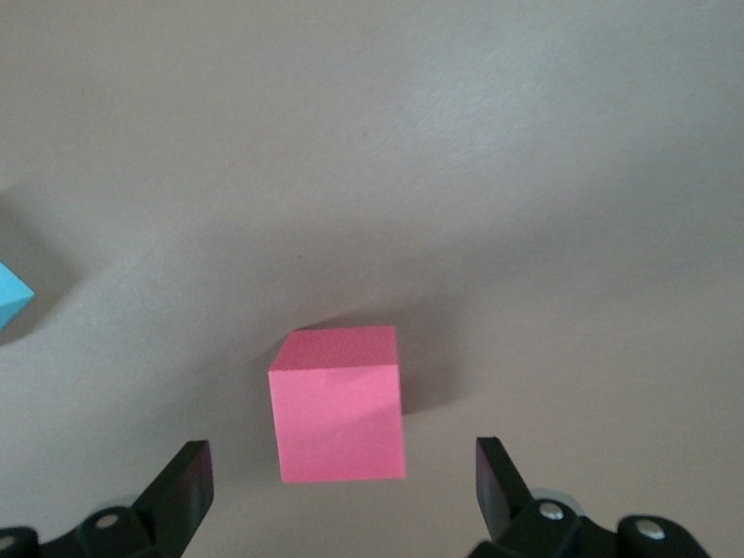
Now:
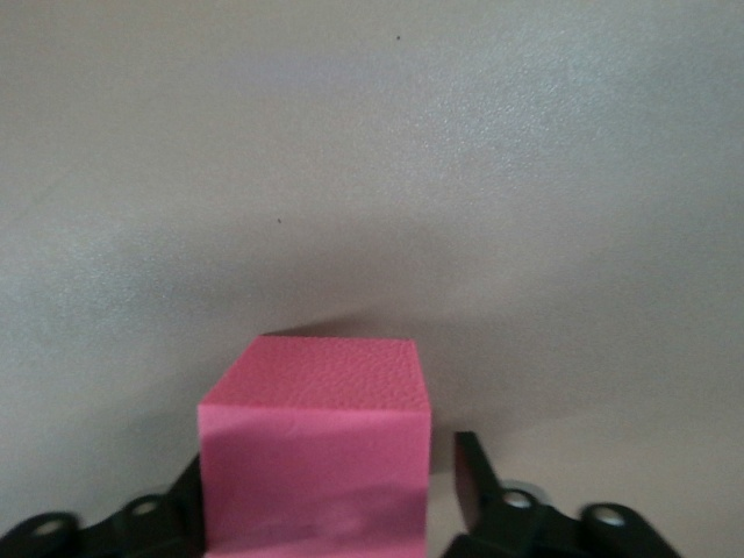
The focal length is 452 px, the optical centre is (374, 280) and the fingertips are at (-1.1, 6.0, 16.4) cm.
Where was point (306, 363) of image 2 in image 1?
[325, 344]
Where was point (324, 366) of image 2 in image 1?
[337, 345]
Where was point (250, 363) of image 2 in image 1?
[291, 347]
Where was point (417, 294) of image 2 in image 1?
[392, 294]
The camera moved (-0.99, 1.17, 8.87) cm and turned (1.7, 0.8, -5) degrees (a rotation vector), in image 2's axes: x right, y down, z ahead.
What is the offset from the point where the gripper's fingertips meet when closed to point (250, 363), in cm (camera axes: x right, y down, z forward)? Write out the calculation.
In image 1: (291, 347)
Lens distortion: small
Corrected for the turn = (291, 347) rotated by (-1.7, -0.8, 5) degrees = (278, 353)
Parallax in x = 278 - 250 = 28 px
Pixels from centre = 278 - 374 = -96 px
Depth = (focal length * move right - pixels from centre * move ahead) / parallax = (452 * (-0.99) - (-96) * 8.87) / 28 = (-447.48 - (-851.52)) / 28 = 404.04 / 28 = 14.4 cm
Right of the camera = (x - centre x) * depth / focal length = (250 - 374) * 14.4 / 452 = -4.0 cm
Down from the camera = (y - centre y) * depth / focal length = (363 - 280) * 14.4 / 452 = 2.6 cm
Offset = (right, down, depth) - fingertips = (-4.0, 2.6, 14.4) - (-1.1, 6.0, 16.4) = (-2.9, -3.4, -2.0) cm
Would closing now pinch that exact spot? no
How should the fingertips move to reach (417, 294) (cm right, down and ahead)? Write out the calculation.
In image 1: (392, 294)
Lens distortion: small
Corrected for the turn = (392, 294) rotated by (-1.7, -0.8, 5) degrees = (384, 309)
Parallax in x = 384 - 417 = -33 px
Pixels from centre = 384 - 374 = 10 px
Depth = (focal length * move right - pixels from centre * move ahead) / parallax = (452 * (-0.99) - 10 * 8.87) / (-33) = (-447.48 - 88.7) / (-33) = -536.18 / (-33) = 16.2 cm
Right of the camera = (x - centre x) * depth / focal length = (417 - 374) * 16.2 / 452 = 1.5 cm
Down from the camera = (y - centre y) * depth / focal length = (294 - 280) * 16.2 / 452 = 0.5 cm
Offset = (right, down, depth) - fingertips = (1.5, 0.5, 16.2) - (-1.1, 6.0, 16.4) = (2.6, -5.5, -0.2) cm
Would closing now pinch that exact spot? no
